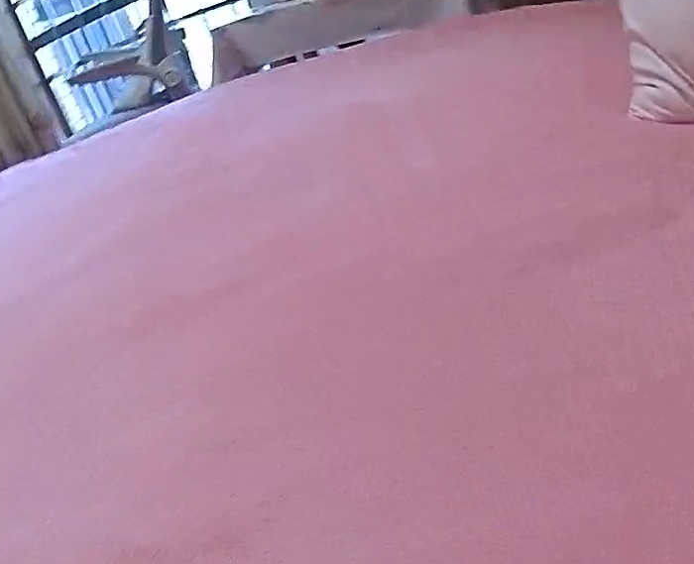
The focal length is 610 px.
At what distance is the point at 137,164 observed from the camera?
2.982 ft

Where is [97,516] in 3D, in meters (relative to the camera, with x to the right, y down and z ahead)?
(-0.137, 0.120, 0.290)

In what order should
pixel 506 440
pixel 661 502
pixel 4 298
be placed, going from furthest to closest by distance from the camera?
pixel 4 298
pixel 506 440
pixel 661 502

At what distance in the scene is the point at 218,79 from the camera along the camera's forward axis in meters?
1.551

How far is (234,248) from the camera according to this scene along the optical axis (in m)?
0.519

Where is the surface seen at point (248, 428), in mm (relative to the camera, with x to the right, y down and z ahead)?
(-54, 78, 317)

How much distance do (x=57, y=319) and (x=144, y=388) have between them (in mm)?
196

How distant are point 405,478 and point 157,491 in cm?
13.4

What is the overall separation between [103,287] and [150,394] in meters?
0.205

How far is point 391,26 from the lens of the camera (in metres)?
1.511

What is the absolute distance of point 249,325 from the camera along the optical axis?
1.333ft

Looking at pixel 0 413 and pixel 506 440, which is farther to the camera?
pixel 0 413

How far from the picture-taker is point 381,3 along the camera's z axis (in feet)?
4.899

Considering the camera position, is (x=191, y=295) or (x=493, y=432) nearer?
(x=493, y=432)

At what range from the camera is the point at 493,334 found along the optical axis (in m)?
0.335

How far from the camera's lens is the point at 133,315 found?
0.471 m

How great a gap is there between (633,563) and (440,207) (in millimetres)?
333

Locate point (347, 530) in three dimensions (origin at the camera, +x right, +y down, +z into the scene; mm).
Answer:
(0, 107, 245)

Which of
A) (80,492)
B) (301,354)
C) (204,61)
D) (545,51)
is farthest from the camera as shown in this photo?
(204,61)

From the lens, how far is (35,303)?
0.569m

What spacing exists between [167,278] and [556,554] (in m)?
0.397

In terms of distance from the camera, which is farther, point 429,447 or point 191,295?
point 191,295

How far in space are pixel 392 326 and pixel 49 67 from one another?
252.7 cm
